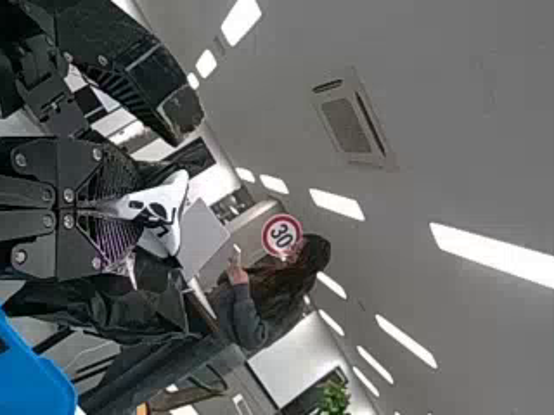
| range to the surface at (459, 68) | 2.151 meters. |
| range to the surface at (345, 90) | 3.221 meters. |
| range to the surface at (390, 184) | 3.435 meters. |
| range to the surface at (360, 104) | 3.133 meters. |
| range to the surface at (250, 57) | 4.463 meters. |
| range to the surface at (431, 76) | 2.363 meters. |
